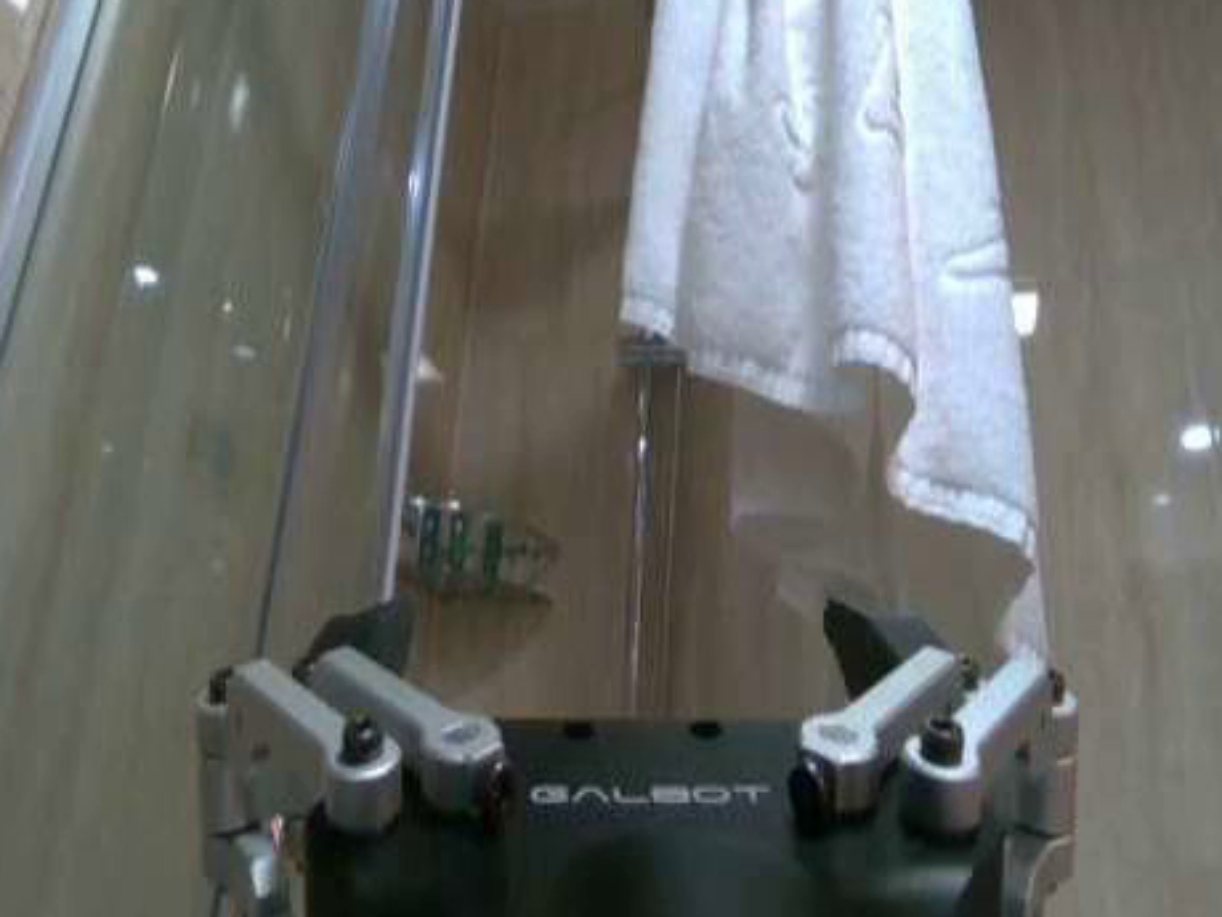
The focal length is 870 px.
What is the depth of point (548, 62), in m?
1.844
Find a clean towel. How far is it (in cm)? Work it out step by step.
Position in the image: (814, 224)
Edge pixels: (640, 157), (987, 113)
Size in pixels = √((987 − 640)² + (157 − 113)²) = 350 px
Real size ≈ 25.5 cm
Distance = focal length × real size ÷ size in pixels = 870 × 25.5 ÷ 350 = 63.4 cm
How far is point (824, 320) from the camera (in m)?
0.569
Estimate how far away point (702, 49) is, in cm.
70.2
